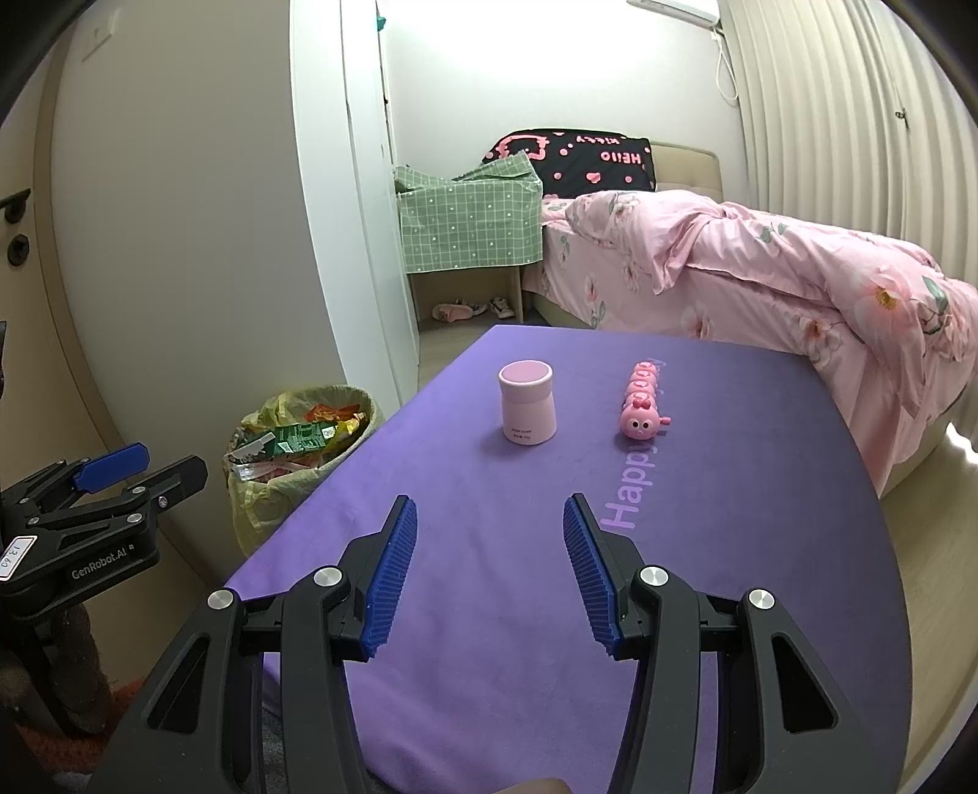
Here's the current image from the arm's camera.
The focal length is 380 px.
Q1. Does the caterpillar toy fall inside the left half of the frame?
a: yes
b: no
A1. b

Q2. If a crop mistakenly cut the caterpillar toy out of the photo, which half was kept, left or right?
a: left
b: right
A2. a

